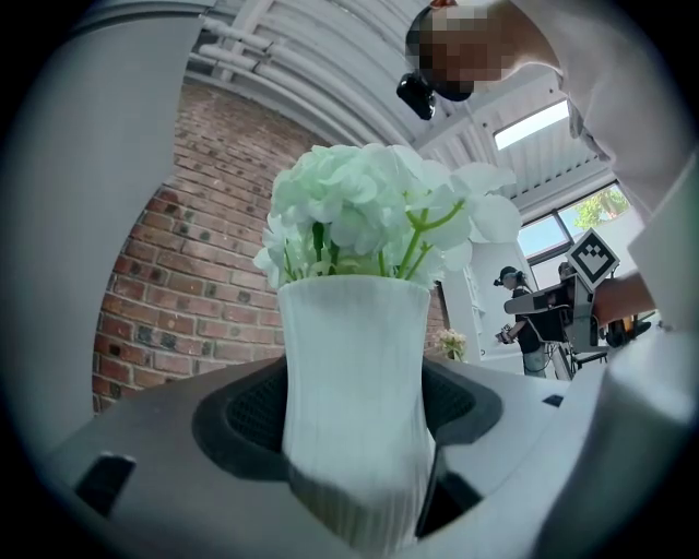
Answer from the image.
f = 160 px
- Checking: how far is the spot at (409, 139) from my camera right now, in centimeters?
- It's roughly 144.1 centimeters from the lens.
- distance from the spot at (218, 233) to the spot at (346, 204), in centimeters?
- They're about 63.8 centimeters apart.
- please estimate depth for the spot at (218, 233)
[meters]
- 0.480 meters or so.
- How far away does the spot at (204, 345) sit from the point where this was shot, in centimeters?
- Roughly 36.4 centimeters.
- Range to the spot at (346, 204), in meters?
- That's 0.060 meters.
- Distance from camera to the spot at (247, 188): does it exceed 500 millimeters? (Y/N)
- Y.
